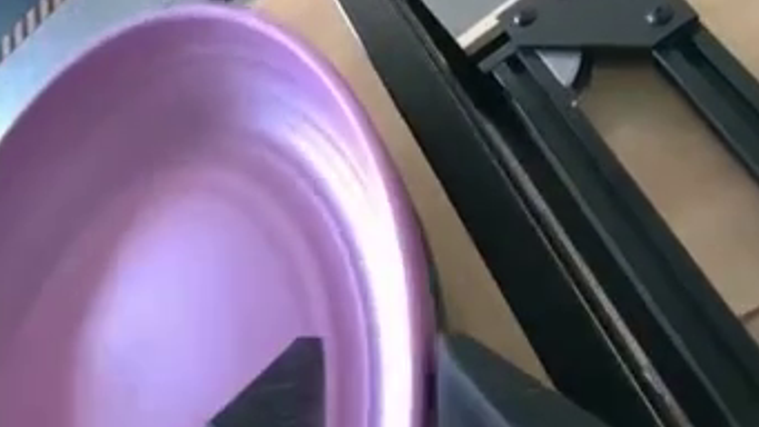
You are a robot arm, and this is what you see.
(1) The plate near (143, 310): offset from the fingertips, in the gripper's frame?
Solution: 6.1 centimetres to the left / 4.1 centimetres down / 10.2 centimetres forward
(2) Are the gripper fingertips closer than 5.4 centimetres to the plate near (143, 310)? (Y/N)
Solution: N
